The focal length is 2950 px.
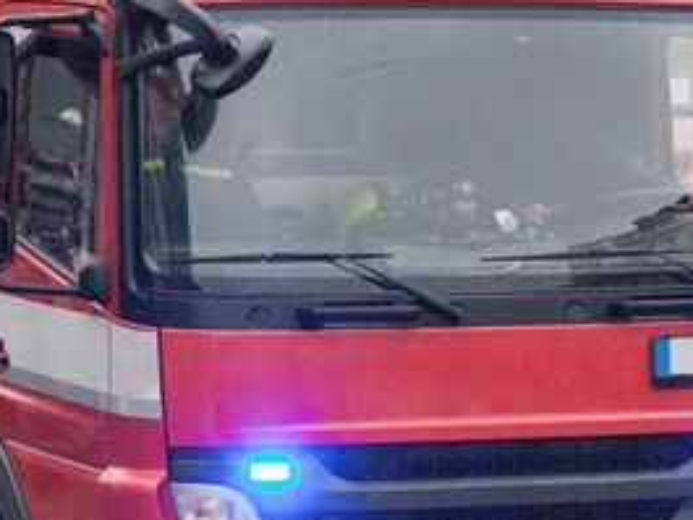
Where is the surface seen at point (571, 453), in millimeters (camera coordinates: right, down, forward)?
(600, 517, 7882)

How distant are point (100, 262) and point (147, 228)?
0.16 m

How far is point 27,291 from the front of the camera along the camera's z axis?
802 centimetres

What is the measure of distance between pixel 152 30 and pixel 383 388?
43.7 inches

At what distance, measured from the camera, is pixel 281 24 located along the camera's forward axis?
7858 millimetres

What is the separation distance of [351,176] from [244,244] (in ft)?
1.23

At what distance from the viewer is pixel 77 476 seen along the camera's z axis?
7.82m

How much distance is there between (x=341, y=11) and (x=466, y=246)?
718 mm

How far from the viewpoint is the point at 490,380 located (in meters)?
7.78

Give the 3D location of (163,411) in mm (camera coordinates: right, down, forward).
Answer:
(-470, 390, 7558)

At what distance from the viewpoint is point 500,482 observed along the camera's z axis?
7.80 m

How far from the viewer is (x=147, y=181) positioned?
25.1 feet

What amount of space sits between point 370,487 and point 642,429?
79 cm

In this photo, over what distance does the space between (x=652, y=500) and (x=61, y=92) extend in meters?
1.94

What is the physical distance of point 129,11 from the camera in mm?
7705

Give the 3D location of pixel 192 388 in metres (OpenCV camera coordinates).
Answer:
(-0.40, 0.33, 7.55)

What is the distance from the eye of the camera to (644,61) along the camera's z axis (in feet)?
27.1

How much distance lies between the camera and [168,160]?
25.2 ft
